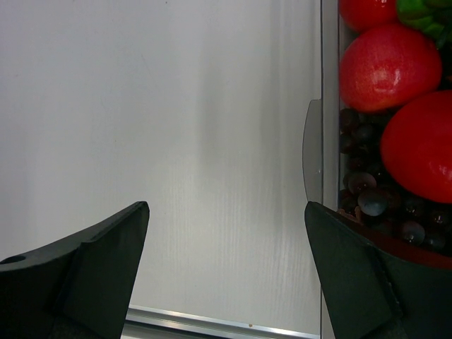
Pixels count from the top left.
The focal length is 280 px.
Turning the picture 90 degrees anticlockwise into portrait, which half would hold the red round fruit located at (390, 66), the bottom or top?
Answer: Top
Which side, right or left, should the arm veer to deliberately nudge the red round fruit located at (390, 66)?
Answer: Right
